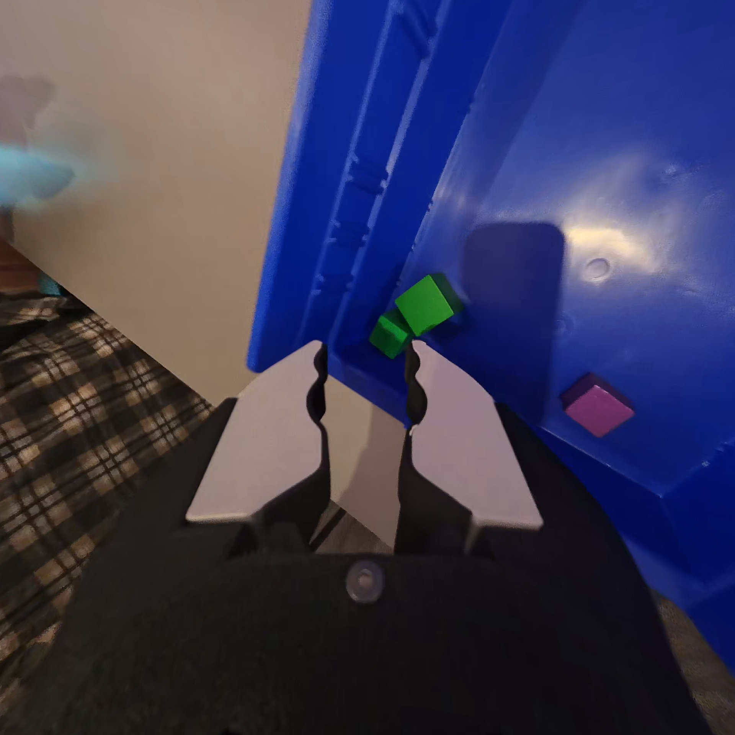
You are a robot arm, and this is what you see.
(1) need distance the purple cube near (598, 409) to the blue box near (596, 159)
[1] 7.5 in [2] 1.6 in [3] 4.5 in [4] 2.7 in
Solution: 3
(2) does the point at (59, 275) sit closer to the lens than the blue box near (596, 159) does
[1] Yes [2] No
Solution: 2
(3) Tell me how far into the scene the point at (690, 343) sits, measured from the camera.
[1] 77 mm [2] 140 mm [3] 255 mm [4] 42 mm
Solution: 2
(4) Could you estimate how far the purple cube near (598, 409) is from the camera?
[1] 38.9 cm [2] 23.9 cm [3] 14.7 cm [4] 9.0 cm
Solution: 3
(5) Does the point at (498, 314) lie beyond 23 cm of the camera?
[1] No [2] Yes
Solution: 1
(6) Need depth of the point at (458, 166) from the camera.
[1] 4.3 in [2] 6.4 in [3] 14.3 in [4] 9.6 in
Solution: 2
